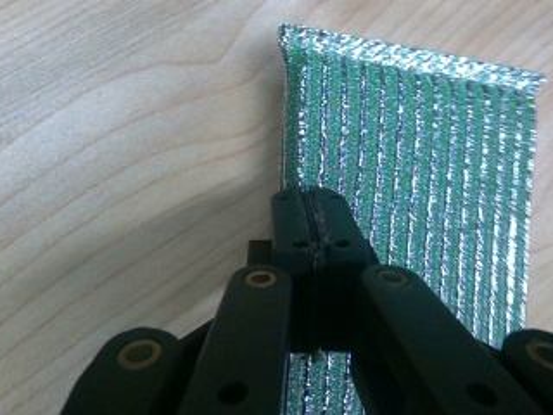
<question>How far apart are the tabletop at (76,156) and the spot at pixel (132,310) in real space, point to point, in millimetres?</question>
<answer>~49mm</answer>
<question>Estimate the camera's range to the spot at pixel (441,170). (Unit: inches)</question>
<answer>~4.5in</answer>
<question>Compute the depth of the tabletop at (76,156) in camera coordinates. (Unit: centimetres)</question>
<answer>~11.1cm</answer>
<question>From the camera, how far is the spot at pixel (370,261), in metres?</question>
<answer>~0.083m</answer>
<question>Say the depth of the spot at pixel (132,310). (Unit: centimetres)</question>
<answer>~11.4cm</answer>
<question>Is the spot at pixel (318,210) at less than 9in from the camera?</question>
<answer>yes</answer>
